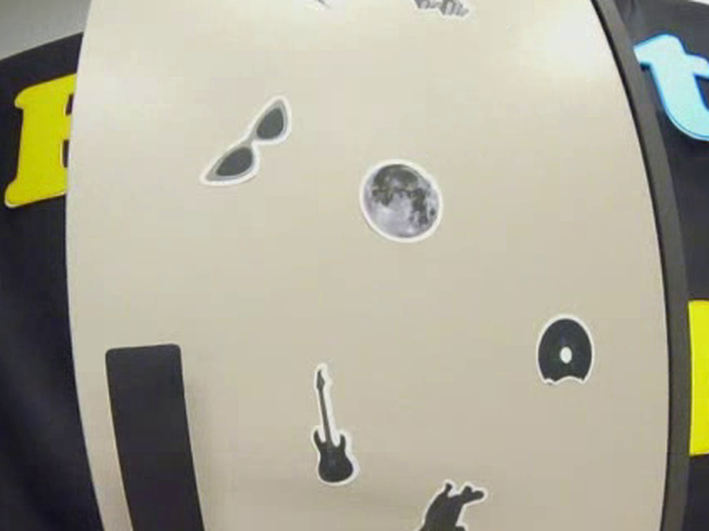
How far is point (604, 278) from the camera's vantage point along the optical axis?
0.311 m

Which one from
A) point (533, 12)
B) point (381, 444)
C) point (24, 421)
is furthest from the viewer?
point (24, 421)

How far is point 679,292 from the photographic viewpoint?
1.045 feet

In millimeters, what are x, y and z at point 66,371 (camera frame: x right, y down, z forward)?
(-403, 154, 660)

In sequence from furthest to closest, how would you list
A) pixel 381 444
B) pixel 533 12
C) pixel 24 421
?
1. pixel 24 421
2. pixel 533 12
3. pixel 381 444

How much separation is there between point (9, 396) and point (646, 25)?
135.1 centimetres

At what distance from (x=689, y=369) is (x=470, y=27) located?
0.297 meters

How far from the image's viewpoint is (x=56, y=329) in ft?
2.206

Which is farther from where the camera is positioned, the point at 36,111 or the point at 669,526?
the point at 36,111

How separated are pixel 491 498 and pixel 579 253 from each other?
6.74 inches

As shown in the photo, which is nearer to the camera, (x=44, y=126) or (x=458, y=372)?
(x=458, y=372)

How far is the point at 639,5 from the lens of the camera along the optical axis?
2.937 feet

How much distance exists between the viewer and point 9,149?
2.383 ft

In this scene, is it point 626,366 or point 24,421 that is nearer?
point 626,366

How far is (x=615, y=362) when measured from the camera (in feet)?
0.981

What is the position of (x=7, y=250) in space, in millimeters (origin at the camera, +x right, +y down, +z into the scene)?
(-514, -46, 685)

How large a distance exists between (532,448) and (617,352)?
89mm

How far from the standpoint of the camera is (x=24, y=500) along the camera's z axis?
0.614 m

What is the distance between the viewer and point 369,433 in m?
0.252

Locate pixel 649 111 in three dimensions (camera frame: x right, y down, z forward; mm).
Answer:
(215, -138, 343)

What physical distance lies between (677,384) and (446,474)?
0.601ft

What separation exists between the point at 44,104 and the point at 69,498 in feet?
2.290

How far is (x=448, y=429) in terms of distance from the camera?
0.263 m
